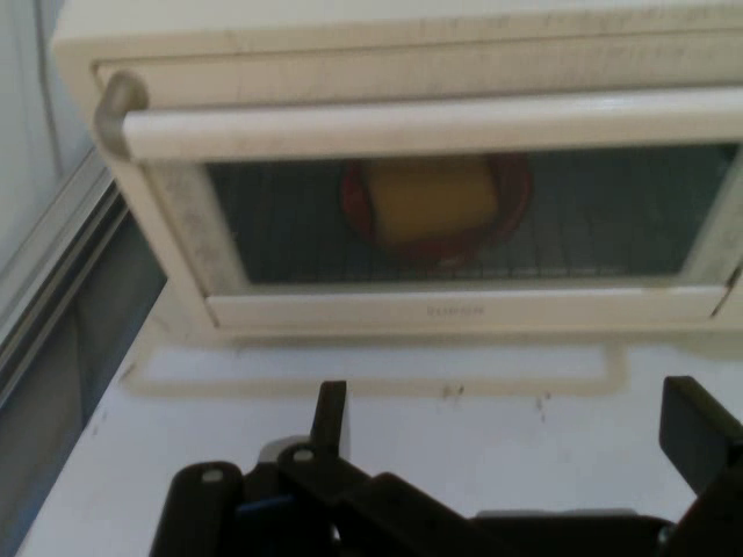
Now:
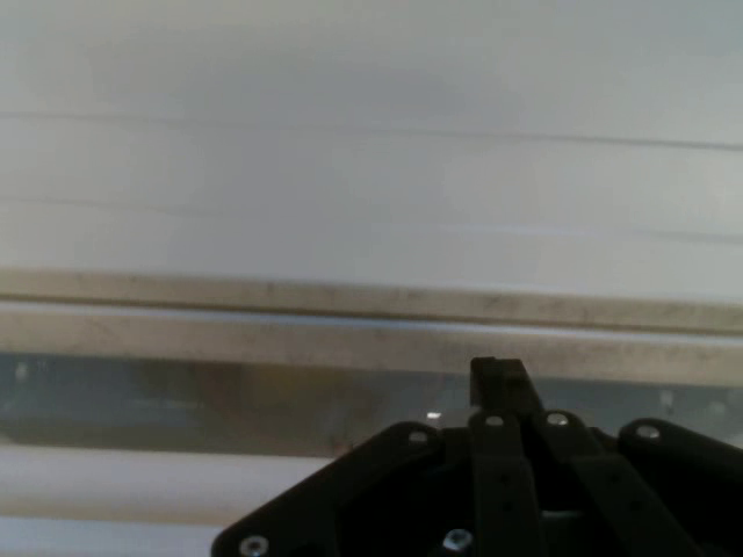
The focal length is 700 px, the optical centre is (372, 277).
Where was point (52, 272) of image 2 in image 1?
[303, 32]
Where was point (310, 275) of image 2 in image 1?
[439, 19]
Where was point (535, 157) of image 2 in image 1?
out of view
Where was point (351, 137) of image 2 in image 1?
out of view
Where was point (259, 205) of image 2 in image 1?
out of view
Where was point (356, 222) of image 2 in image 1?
out of view
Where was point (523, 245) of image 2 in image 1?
out of view
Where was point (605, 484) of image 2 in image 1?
on the gripper
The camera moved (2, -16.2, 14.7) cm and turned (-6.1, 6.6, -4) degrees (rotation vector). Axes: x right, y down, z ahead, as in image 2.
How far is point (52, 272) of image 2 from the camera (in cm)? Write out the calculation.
In image 1: (303, 32)
Lens distortion: small
Corrected for the turn = (303, 32) rotated by (6.1, -6.6, 4) degrees = (236, -68)
Disparity in y = -68 - 272 = -340 px
Pixels from centre = -68 - 277 = -345 px
Depth = (focal length * move down - pixels from centre * move ahead) / disparity = (700 * (-16.2) - (-345) * 14.7) / (-340) = (-11340 - (-5071.5)) / (-340) = -6268.5 / (-340) = 18.4 cm
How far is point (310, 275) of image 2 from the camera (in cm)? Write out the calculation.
In image 1: (439, 19)
Lens distortion: small
Corrected for the turn = (439, 19) rotated by (6.1, -6.6, 4) degrees = (381, -65)
Disparity in y = -65 - 275 = -340 px
Pixels from centre = -65 - 277 = -342 px
Depth = (focal length * move down - pixels from centre * move ahead) / disparity = (700 * (-16.2) - (-342) * 14.7) / (-340) = (-11340 - (-5027.4)) / (-340) = -6312.6 / (-340) = 18.6 cm
